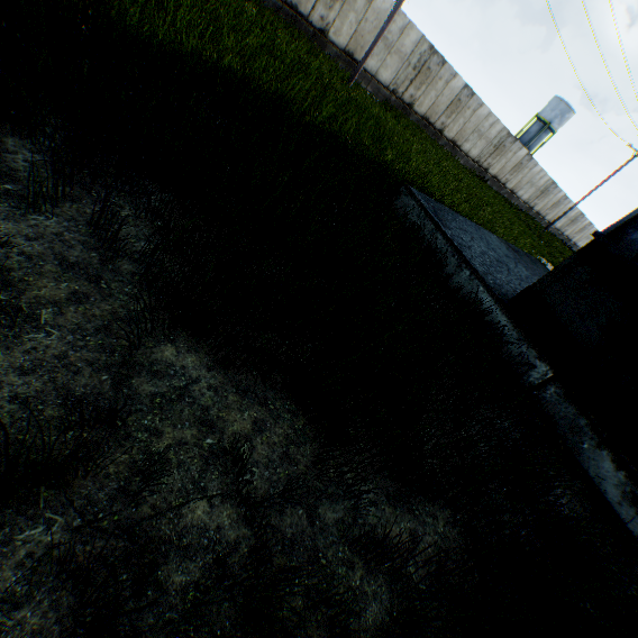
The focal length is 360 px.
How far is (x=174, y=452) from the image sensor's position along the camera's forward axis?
2014 millimetres

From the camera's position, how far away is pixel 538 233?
92.1 feet

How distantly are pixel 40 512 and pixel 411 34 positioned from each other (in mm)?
23985

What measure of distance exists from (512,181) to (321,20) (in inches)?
908

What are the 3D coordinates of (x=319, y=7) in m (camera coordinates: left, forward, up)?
(-0.02, 16.30, 14.06)

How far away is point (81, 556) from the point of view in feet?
5.00

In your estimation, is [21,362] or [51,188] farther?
[51,188]

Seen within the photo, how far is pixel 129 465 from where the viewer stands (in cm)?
184

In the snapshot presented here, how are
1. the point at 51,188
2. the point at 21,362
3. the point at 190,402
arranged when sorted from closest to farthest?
1. the point at 21,362
2. the point at 190,402
3. the point at 51,188

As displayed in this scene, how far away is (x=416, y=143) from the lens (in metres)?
15.3

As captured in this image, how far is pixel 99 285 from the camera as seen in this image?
2.41 metres

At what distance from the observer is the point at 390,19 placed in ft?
45.1

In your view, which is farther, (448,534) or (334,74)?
(334,74)

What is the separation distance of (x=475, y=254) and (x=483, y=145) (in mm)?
25289

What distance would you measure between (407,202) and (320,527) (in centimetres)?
634

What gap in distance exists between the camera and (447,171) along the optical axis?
54.1 feet

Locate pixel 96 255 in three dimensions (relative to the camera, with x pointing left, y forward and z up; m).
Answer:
(1.58, 2.55, 0.45)

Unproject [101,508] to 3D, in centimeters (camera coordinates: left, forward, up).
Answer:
(101, 167, -88)

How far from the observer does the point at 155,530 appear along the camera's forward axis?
173cm

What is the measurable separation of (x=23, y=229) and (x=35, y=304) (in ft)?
2.07

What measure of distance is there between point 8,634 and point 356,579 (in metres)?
1.66

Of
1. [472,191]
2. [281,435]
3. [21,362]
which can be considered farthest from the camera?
[472,191]
